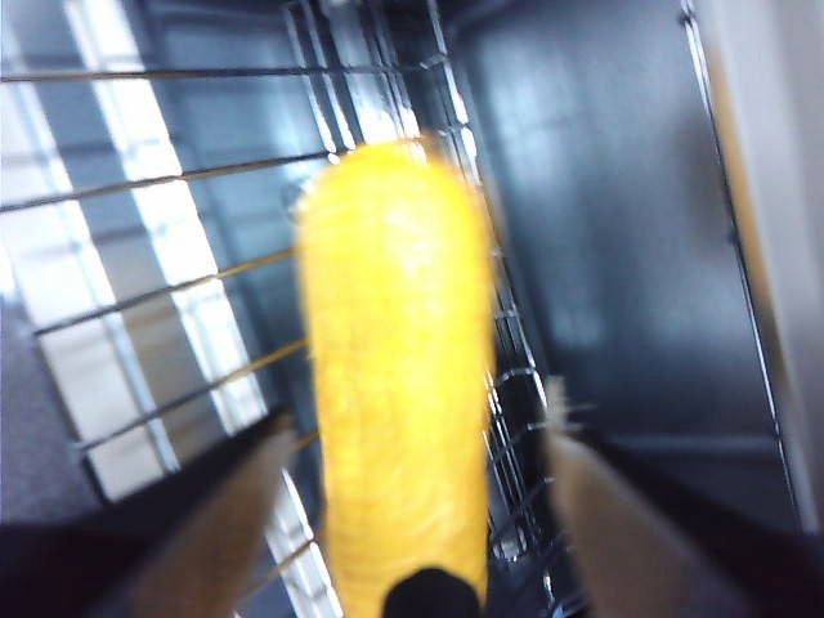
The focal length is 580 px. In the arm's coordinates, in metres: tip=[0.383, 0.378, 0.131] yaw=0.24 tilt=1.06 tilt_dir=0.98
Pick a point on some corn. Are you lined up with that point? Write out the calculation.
Corn: pixel (401, 388)
Going straight down, the gripper lands at: (421, 419)
Error right in the picture ≈ -0.007 m
Error up in the picture ≈ 0.006 m
Picture right, in the arm's axes = (cos(yaw), sin(yaw)) = (cos(0.24), sin(0.24)) = (0.971, 0.238)
Picture up, in the arm's axes = (-sin(yaw), cos(yaw)) = (-0.238, 0.971)
Move = error right * picture right + error up * picture up = -0.007 * (0.971, 0.238) + 0.006 * (-0.238, 0.971) = (-0.008, 0.004) m
New position = tip + move = (0.383, 0.378) + (-0.008, 0.004) = (0.375, 0.382) m
Length of the move = sqrt((-0.008)^2 + 0.004^2) = 0.009 m
Lined up (within 0.02 m)? 0.009 < 0.02, so yes
